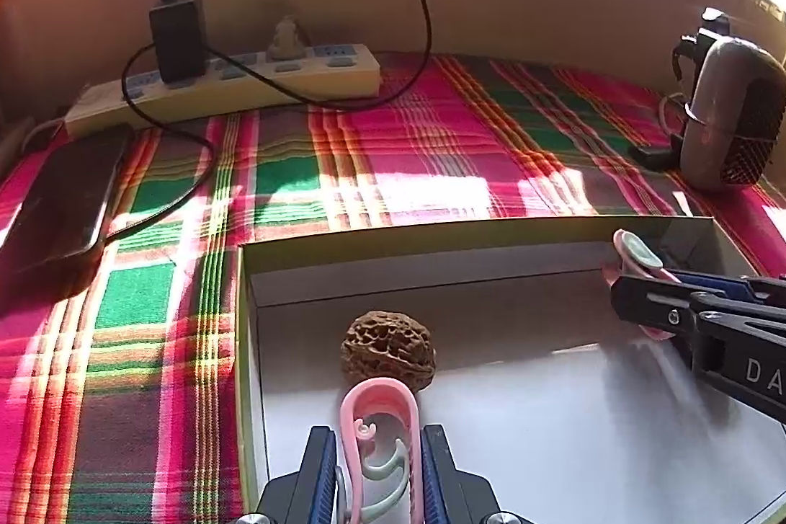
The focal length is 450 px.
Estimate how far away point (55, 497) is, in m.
0.124
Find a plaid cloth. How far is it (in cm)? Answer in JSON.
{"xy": [96, 440], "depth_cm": 14.1}
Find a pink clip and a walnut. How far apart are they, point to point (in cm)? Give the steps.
Pink clip: at (376, 397), depth ≈ 12.5 cm
Walnut: at (384, 342), depth ≈ 14.2 cm
Difference across the image ≈ 1.5 cm
Depth difference = 14.2 − 12.5 = 1.7 cm
Total distance = √(difference across the image² + depth difference²) = √(1.5² + 1.7²) = 2.3 cm
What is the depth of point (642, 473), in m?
0.140
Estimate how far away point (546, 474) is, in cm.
14.1
